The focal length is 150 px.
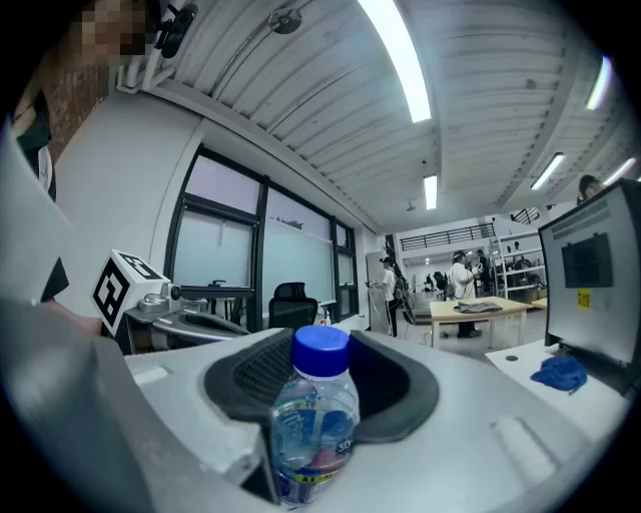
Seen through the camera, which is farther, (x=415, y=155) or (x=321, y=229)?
(x=321, y=229)

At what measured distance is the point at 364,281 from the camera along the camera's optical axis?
346.5cm

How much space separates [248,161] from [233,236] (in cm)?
95.6

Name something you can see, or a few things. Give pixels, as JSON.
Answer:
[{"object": "water bottle", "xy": [305, 430]}]

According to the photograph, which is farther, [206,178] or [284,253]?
[284,253]

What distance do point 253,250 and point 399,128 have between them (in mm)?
2289

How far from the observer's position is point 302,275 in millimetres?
2317

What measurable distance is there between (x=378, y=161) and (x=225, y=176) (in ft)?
6.932

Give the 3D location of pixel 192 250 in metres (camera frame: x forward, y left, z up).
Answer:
(1.143, 1.183, 0.051)

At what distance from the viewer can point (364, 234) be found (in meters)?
3.758

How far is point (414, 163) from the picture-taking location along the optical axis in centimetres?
195.7

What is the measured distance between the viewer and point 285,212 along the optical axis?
218.8 centimetres

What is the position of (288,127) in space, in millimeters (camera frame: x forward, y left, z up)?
(1444, 383, 1521)

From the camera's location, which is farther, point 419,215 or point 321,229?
point 419,215

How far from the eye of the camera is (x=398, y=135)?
1.502 meters

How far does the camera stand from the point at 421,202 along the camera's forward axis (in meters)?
3.089

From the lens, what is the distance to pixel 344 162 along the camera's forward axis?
6.776ft

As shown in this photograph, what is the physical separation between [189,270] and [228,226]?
59.8 centimetres
